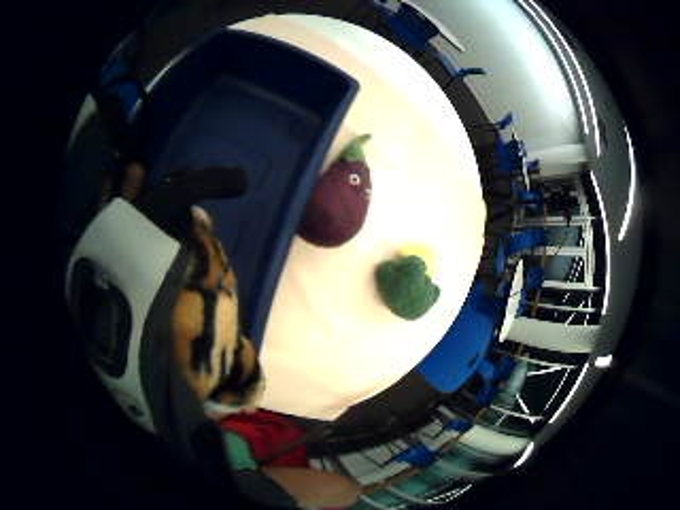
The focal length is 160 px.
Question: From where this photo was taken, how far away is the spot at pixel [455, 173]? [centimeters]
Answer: 41.4 cm

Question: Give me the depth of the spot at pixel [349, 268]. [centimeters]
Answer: 29.1 cm

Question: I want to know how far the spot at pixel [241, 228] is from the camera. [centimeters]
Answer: 20.4 cm

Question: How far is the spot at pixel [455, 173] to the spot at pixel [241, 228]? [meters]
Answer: 0.577 m

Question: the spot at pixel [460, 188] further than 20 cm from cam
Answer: yes

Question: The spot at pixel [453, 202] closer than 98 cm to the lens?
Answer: yes

